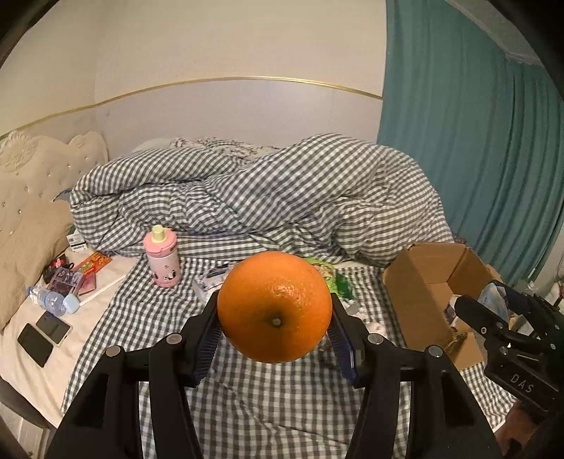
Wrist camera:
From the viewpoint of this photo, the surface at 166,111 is 1106 mm away.
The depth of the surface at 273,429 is 250 mm.
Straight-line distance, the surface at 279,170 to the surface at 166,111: 1164 mm.
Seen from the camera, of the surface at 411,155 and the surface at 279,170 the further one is the surface at 411,155.
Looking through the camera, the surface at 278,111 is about 1135 mm away.
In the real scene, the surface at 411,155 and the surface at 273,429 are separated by 1719 mm, point to point.
